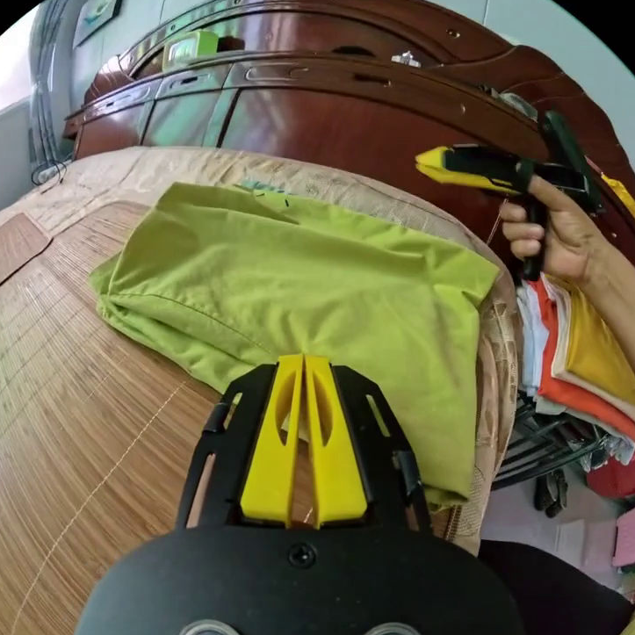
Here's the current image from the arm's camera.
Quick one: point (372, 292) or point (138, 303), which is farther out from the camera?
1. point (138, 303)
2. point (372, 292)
2
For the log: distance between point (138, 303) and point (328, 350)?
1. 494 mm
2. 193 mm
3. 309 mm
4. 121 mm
2
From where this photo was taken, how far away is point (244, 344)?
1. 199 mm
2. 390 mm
1
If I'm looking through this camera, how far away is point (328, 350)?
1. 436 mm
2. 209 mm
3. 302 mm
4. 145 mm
2
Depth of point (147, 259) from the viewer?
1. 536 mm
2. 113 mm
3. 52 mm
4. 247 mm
4
